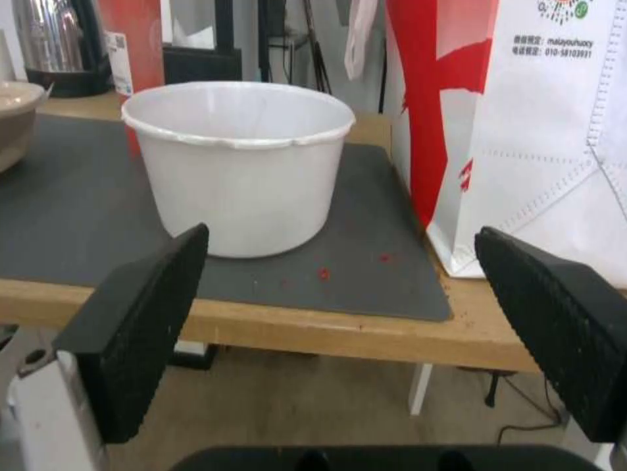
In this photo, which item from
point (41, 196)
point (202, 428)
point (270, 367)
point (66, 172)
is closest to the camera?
point (41, 196)

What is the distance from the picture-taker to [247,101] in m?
0.449

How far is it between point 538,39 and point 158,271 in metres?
0.297

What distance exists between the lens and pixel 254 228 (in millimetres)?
287

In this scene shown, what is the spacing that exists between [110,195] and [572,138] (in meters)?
0.477

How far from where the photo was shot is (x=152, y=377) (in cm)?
8.6

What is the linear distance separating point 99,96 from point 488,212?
0.880m

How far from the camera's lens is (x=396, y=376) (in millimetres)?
1323

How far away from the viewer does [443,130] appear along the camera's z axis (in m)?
0.297

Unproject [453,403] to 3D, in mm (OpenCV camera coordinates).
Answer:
(550, 495, 1244)

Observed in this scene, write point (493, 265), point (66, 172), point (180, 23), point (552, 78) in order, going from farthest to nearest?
point (180, 23), point (66, 172), point (552, 78), point (493, 265)

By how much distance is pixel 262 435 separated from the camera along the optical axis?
42.68 inches

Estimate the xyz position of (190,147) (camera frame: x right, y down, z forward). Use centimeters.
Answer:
(-9.5, -5.1, 24.7)

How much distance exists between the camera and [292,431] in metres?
1.111

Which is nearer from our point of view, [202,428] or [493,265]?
[493,265]

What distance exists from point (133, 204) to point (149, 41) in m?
0.186

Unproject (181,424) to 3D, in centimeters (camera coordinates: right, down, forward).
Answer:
(-44.7, 48.2, 107.9)

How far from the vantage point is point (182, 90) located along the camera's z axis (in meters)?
0.401

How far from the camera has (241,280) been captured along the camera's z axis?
0.285m

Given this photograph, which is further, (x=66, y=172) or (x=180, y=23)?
(x=180, y=23)

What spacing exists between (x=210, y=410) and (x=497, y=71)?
1.167 meters

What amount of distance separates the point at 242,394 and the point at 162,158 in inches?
42.02

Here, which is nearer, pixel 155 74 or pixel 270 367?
pixel 155 74
